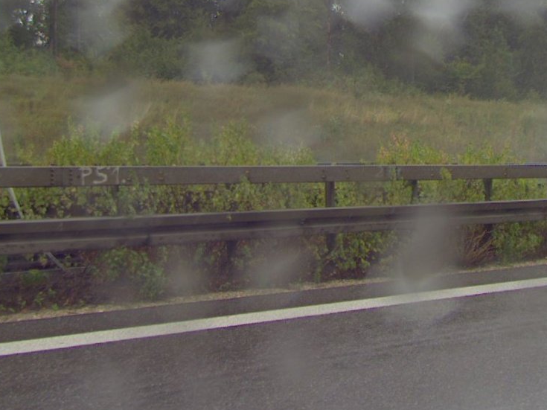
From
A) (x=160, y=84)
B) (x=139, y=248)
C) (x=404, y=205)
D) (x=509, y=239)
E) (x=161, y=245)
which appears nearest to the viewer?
(x=139, y=248)

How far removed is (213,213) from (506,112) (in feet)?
162

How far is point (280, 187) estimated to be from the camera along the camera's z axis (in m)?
8.21

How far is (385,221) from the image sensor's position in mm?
8713

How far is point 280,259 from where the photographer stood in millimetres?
8079

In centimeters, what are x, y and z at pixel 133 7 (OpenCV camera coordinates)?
(-1464, -1979, 7449)

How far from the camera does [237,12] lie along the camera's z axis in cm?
6889

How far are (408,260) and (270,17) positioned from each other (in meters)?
50.1

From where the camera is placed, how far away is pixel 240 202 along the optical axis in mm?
7758

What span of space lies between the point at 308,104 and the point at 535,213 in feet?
110

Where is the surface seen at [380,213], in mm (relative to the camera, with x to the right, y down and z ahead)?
(1258, 93, 8722)

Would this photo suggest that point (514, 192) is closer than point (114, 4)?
Yes

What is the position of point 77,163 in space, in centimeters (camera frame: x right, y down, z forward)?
(-224, -46, 825)

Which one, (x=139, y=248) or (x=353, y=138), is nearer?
(x=139, y=248)

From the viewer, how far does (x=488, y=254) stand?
9.62m

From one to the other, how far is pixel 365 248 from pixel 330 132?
105ft

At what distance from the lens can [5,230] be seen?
632 centimetres

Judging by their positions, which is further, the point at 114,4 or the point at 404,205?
the point at 114,4

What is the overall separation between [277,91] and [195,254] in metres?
38.3

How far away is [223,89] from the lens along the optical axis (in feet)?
138

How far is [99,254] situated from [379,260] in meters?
3.22

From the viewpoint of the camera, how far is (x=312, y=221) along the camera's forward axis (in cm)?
820

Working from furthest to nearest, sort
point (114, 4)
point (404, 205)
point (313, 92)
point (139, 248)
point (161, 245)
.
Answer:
point (114, 4) > point (313, 92) > point (404, 205) > point (161, 245) > point (139, 248)
